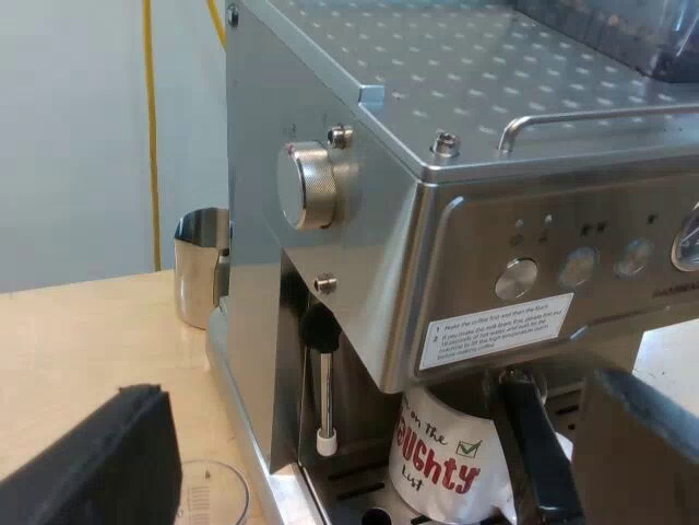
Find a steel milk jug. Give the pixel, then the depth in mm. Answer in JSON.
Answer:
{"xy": [202, 263], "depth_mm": 576}

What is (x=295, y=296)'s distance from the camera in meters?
0.36

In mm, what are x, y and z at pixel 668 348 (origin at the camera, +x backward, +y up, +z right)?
(-683, -71, 317)

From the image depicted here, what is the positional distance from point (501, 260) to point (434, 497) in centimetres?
21.2

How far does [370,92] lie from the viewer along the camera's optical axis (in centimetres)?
24.5

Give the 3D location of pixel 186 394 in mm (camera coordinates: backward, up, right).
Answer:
(-548, -95, -142)

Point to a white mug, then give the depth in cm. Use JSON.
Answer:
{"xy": [442, 465], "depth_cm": 38.3}

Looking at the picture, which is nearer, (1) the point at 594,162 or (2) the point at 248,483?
(1) the point at 594,162

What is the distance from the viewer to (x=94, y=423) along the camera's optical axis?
98 mm

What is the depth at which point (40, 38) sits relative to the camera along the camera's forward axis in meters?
0.89

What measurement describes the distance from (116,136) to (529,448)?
35.41 inches

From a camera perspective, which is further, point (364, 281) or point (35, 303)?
point (35, 303)

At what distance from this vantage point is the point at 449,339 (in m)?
0.26

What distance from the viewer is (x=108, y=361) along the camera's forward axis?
568mm

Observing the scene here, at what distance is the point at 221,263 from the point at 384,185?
36.2 centimetres

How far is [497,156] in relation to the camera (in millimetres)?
218

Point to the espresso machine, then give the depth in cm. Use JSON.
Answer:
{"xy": [470, 219], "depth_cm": 22.1}

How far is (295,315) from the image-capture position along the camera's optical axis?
373mm

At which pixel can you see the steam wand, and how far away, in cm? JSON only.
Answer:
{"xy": [323, 394], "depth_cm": 39.0}

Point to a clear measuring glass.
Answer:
(213, 492)

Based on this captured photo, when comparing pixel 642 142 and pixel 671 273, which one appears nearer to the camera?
pixel 642 142

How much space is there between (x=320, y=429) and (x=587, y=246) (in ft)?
0.70
